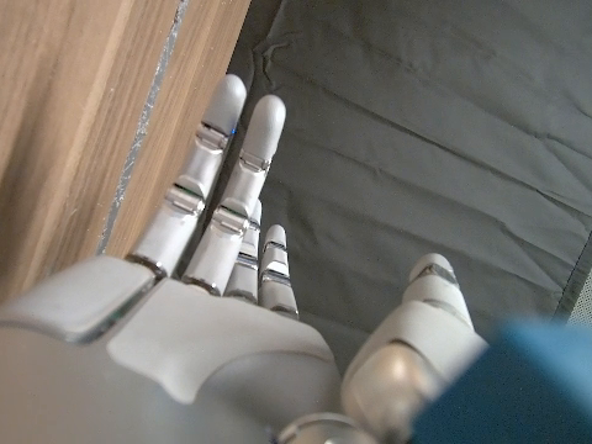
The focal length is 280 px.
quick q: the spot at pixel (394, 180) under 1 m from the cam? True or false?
True.
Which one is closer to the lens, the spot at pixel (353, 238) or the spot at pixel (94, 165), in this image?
The spot at pixel (94, 165).
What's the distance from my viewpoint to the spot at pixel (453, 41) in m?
Approximately 0.557 m.
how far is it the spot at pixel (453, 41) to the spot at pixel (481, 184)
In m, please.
Approximately 0.253 m.
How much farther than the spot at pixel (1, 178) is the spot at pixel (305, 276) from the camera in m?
Approximately 0.399 m.
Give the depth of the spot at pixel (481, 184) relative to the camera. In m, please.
Approximately 0.576 m.
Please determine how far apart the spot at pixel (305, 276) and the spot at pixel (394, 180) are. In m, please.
Approximately 0.238 m.
